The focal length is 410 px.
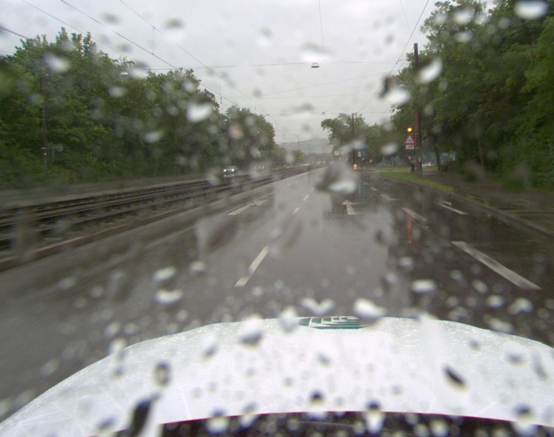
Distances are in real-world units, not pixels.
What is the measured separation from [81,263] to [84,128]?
45013 mm

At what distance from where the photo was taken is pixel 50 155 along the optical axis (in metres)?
42.0

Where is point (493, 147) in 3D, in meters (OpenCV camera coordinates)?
(15.30, -4.91, 27.14)

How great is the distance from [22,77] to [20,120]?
7.68m

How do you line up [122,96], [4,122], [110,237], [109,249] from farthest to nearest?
[122,96], [4,122], [110,237], [109,249]

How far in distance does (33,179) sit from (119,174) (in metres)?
14.3

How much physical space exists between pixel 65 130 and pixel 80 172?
428cm

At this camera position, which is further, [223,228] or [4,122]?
[4,122]

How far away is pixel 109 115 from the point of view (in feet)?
168

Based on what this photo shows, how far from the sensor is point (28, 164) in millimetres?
36498

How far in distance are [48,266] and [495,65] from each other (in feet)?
93.0

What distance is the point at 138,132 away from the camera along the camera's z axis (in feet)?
175

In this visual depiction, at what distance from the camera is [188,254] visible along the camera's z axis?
748 cm

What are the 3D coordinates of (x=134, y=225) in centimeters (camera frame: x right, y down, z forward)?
(-333, 9, 1051)

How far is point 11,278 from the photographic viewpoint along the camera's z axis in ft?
21.8

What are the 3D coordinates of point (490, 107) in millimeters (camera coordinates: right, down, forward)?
(12772, -6489, 22702)

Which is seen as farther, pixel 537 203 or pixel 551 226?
pixel 537 203

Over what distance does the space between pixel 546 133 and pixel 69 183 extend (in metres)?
40.7

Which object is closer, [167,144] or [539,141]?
[539,141]

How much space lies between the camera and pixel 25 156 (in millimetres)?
38262

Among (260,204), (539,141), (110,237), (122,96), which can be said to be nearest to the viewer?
(110,237)

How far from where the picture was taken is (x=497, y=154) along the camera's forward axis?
27.2 metres

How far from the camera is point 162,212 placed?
43.1ft
